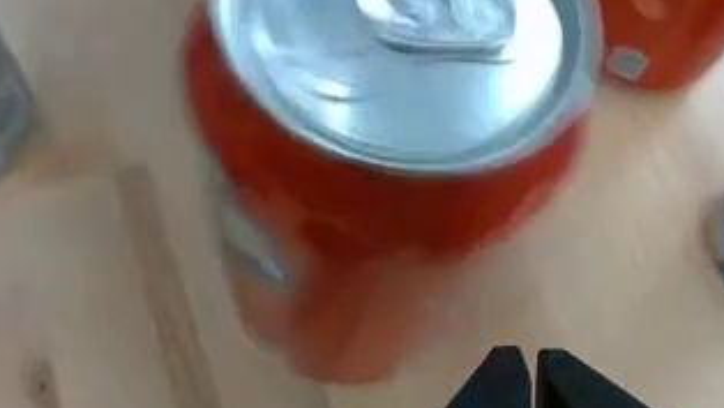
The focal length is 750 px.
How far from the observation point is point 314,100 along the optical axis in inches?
3.83

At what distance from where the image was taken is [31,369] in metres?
0.246

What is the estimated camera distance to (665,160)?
0.246 m

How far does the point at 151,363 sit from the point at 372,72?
0.583 ft

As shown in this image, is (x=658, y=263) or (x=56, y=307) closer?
(x=658, y=263)

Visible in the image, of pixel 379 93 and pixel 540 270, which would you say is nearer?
pixel 379 93

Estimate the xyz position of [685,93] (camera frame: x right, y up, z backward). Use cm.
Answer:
(11.6, 4.0, -25.8)

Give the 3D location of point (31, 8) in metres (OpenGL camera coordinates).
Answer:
(-0.119, 0.071, -0.299)

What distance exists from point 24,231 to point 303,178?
194mm

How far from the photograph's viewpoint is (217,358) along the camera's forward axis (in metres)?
0.251

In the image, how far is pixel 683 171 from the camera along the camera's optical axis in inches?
9.62

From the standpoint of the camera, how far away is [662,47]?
0.228 metres

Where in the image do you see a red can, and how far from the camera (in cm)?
(393, 107), 9.8 cm

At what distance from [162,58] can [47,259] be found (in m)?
0.085

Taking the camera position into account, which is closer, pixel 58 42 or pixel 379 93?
pixel 379 93

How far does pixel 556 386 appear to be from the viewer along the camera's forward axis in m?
0.086

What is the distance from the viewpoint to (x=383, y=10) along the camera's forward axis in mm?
103

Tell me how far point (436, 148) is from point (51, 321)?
0.637 feet
